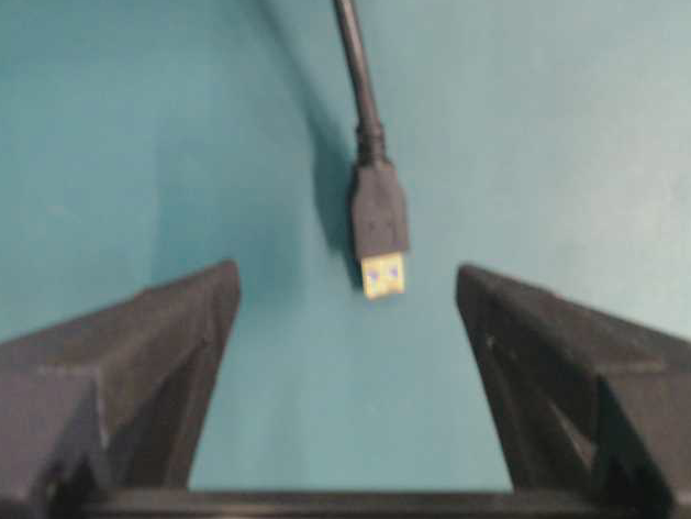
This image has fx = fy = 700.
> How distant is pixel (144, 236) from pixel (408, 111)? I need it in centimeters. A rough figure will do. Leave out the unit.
9
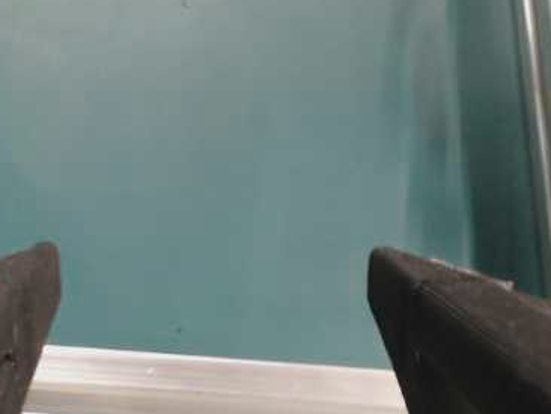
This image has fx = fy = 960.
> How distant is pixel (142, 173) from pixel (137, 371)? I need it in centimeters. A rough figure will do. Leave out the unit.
8
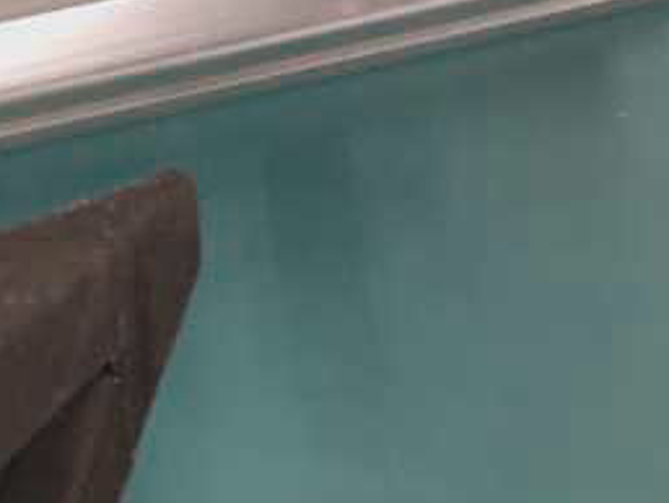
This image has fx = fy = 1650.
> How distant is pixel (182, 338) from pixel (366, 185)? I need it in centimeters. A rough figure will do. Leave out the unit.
4
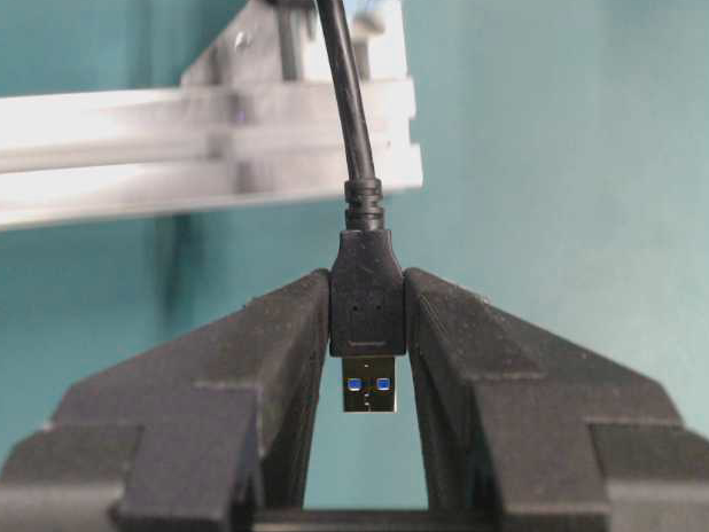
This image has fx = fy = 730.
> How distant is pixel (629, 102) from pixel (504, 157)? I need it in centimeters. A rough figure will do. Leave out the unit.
5
